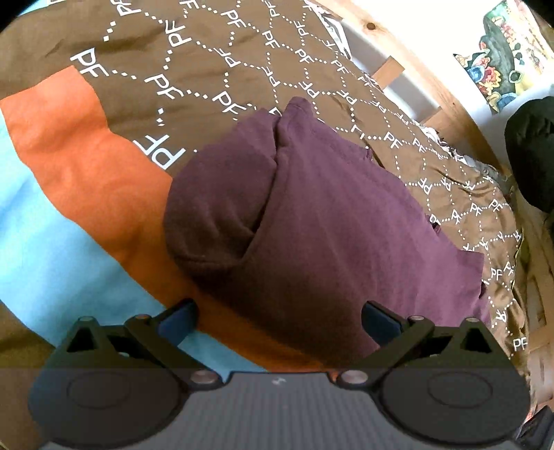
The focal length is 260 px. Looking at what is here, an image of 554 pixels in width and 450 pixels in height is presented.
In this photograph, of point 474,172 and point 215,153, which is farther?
point 474,172

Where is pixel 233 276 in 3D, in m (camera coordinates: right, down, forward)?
(-0.025, 0.020, 0.135)

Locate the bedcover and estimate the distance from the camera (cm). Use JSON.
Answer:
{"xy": [208, 52], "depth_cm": 21.2}

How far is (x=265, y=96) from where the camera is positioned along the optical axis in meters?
0.268

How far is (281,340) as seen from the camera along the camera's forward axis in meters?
0.153

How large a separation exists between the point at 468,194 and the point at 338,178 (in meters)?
0.384

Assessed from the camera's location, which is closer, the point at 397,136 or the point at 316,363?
the point at 316,363

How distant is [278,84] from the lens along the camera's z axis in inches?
11.78

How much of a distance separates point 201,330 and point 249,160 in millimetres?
115

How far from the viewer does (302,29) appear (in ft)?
1.104

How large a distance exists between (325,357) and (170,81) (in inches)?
10.16

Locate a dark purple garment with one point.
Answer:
(329,222)

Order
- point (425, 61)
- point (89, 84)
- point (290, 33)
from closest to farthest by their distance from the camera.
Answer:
1. point (89, 84)
2. point (290, 33)
3. point (425, 61)

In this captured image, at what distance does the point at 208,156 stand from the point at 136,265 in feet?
0.260

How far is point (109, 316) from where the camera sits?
10.8 cm

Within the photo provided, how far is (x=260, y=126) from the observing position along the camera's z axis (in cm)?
21.5

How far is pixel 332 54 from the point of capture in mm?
364

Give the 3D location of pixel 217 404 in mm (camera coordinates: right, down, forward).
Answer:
(-14, 37, 48)

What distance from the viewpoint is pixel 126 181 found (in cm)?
13.4
